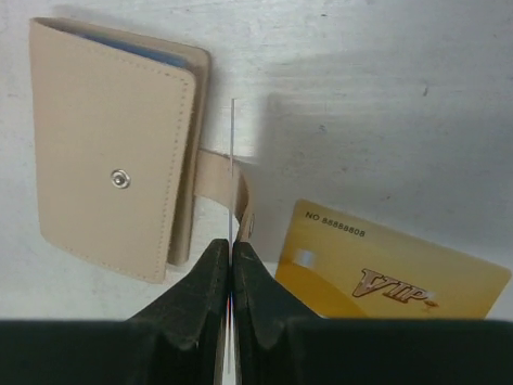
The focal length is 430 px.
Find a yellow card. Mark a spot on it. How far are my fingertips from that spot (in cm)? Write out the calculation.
Where the fingertips would meet: pixel (230, 248), depth ≈ 14.9 cm
Yellow card: pixel (347, 266), depth ≈ 18.1 cm
Forward = object depth - fingertip depth = 18.1 - 14.9 = 3.2 cm
Right of the fingertips ≈ 4.9 cm
Down from the fingertips ≈ 1.2 cm
Distance = √(forward² + right² + down²) = √(3.2² + 4.9² + 1.2²) = 6.0 cm
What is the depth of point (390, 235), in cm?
16.9
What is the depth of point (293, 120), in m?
0.164
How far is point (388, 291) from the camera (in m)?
0.179
